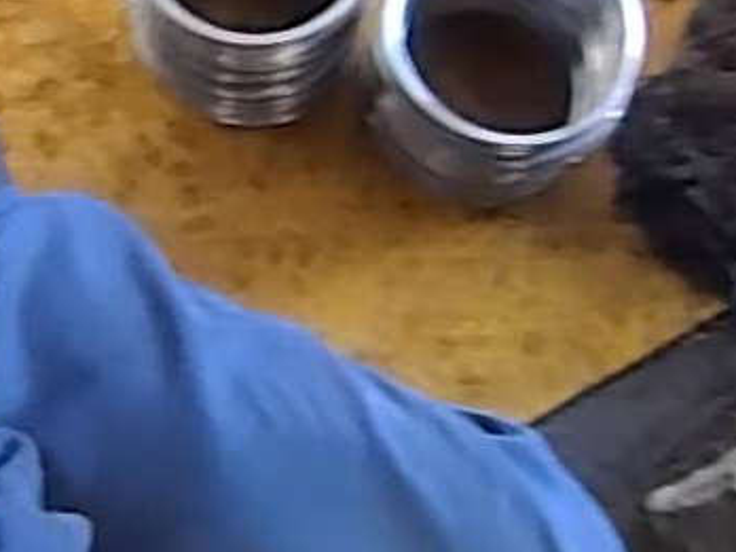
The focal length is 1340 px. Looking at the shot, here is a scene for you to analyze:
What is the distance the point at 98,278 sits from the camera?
1.571 ft

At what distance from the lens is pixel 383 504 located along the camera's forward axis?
1.412 feet

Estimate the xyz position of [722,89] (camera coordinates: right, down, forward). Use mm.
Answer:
(245, -129, 939)

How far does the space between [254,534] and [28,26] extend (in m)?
0.640

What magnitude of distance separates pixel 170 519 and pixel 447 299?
0.524 m

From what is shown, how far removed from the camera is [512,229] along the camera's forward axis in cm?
95.6

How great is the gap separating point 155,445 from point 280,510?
0.045 m

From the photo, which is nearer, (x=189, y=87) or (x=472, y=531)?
(x=472, y=531)

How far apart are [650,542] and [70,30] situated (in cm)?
54.1

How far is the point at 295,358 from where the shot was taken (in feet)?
1.555

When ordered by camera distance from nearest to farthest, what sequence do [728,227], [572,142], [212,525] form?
[212,525], [572,142], [728,227]

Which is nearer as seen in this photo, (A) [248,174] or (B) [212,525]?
(B) [212,525]

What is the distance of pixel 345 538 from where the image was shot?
42.6 centimetres

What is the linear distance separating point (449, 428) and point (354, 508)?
0.053m

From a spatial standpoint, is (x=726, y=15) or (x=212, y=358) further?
(x=726, y=15)

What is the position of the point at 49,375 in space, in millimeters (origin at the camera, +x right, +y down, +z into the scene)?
(-107, 33, 447)

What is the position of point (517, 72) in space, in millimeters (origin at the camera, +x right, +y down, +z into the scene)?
(105, -144, 954)

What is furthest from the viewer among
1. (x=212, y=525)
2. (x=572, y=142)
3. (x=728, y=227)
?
(x=728, y=227)

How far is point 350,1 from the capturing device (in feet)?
2.711

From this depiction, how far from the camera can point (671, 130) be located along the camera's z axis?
0.949 m

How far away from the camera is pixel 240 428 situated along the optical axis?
0.437 meters

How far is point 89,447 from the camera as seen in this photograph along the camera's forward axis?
0.432m

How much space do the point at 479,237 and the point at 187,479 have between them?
1.802ft
